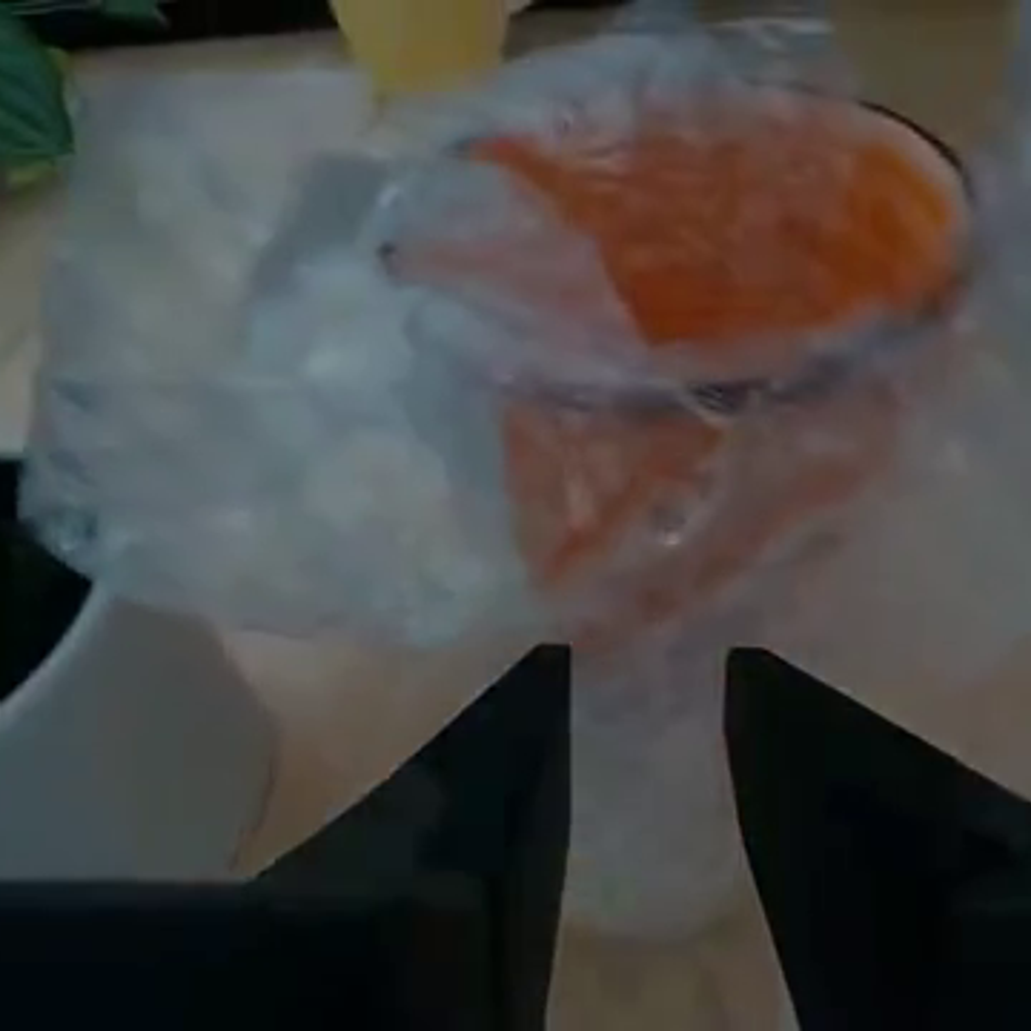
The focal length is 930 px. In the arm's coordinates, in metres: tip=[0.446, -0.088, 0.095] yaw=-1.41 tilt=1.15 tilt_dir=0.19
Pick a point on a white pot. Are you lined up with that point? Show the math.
White pot: pixel (115, 751)
Going straight down, the gripper lands at: (650, 963)
Offset right in the image: about -0.087 m
Offset up in the image: about 0.018 m
Image right, in the arm's axes = (cos(yaw), sin(yaw)) = (cos(-1.41), sin(-1.41)) = (0.160, -0.987)
Image up, in the arm's axes = (-sin(yaw), cos(yaw)) = (0.987, 0.160)
Move = offset right * image right + offset up * image up = -0.087 * (0.160, -0.987) + 0.018 * (0.987, 0.160) = (0.004, 0.089) m
Target = tip + move = (0.446, -0.088) + (0.004, 0.089) = (0.450, 0.001) m
Distance to move = sqrt(0.004^2 + 0.089^2) = 0.089 m
Lined up (within 0.02 m)? 0.089 >= 0.02, so no
